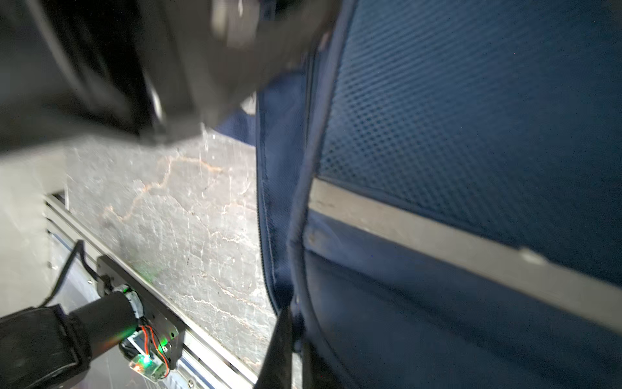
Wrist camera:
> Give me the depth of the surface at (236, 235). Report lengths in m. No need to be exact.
Estimated at 0.22m.
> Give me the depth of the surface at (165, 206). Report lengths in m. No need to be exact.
Estimated at 0.27m.
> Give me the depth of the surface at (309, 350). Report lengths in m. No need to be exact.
Estimated at 0.07m.
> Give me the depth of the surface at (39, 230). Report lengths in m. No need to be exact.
Estimated at 0.45m.
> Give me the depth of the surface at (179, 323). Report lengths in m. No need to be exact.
Estimated at 0.28m.
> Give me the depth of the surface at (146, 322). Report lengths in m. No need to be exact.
Estimated at 0.30m.
